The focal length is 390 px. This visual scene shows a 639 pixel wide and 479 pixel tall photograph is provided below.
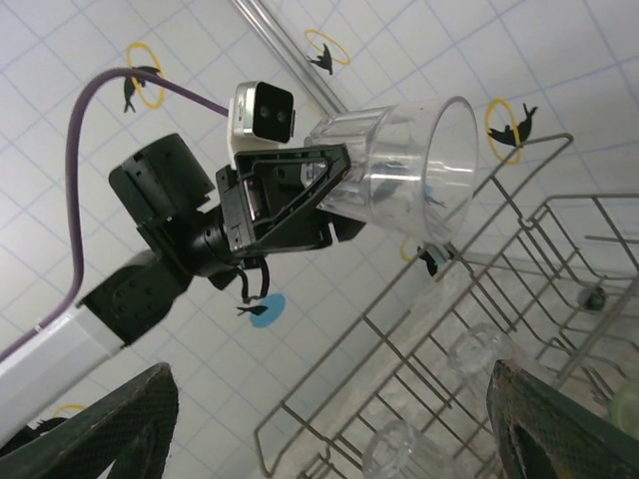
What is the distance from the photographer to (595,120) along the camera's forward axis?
0.407 meters

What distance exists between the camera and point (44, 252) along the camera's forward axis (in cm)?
66.1

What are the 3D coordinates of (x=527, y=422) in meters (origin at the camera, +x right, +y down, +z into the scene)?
(0.040, 0.036, 0.076)

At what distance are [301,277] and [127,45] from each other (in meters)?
0.531

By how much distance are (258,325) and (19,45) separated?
0.630 metres

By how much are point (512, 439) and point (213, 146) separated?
734mm

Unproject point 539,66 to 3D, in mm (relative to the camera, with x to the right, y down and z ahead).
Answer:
(229, -184, 410)

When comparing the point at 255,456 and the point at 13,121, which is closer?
the point at 13,121

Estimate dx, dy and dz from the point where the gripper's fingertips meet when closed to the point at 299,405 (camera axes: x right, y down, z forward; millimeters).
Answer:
(-53, 316, 729)

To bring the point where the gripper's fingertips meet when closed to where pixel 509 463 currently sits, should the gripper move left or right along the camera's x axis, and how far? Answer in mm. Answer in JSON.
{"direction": "right", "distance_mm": 38}

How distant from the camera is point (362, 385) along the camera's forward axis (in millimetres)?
713

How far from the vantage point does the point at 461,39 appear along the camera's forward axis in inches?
18.05

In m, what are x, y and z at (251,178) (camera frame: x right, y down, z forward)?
(-0.048, -0.041, 0.259)

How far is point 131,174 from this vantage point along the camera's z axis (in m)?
0.310

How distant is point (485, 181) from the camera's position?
23.86 inches

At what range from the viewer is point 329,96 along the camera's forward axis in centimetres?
76.9

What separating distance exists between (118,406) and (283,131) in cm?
26.7

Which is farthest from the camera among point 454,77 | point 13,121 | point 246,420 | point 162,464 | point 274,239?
point 246,420

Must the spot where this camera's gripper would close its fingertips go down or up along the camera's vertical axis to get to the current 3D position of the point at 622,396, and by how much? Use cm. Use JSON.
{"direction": "down", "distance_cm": 6.6}

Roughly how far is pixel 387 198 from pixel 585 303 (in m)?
0.426

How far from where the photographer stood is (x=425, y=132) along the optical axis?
194 mm

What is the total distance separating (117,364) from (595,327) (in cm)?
75.6

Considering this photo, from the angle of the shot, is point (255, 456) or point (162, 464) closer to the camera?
point (162, 464)

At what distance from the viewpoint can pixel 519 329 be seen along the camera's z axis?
56.3 centimetres

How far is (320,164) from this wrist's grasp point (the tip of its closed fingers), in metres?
0.162

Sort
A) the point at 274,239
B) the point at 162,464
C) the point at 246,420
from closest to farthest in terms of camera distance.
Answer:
the point at 162,464
the point at 274,239
the point at 246,420

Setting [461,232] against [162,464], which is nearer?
[162,464]
